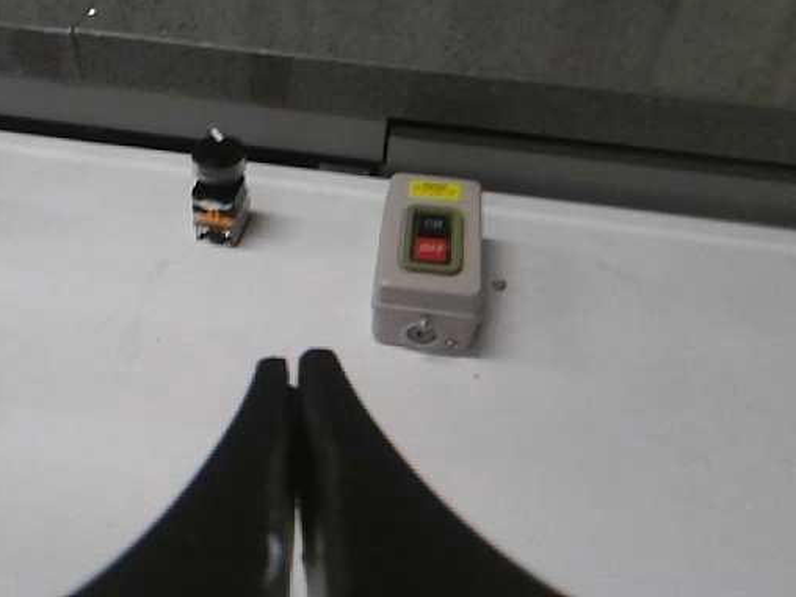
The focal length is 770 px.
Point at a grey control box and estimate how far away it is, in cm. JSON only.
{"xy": [428, 268], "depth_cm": 41.9}
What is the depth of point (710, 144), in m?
0.488
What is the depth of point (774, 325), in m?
0.460
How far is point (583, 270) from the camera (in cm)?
49.3
